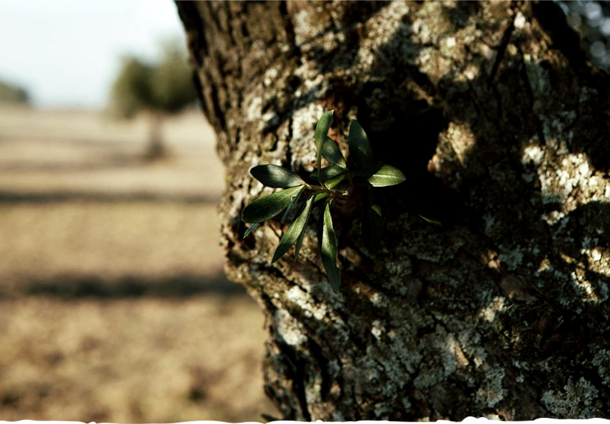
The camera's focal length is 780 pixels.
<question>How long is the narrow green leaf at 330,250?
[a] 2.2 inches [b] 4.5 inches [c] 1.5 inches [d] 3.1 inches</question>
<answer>[a] 2.2 inches</answer>
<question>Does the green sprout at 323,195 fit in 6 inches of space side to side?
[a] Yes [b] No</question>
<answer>[a] Yes</answer>
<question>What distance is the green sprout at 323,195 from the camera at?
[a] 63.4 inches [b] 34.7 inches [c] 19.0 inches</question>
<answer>[c] 19.0 inches</answer>
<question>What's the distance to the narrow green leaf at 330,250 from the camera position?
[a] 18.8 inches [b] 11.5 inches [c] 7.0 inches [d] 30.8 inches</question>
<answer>[a] 18.8 inches</answer>
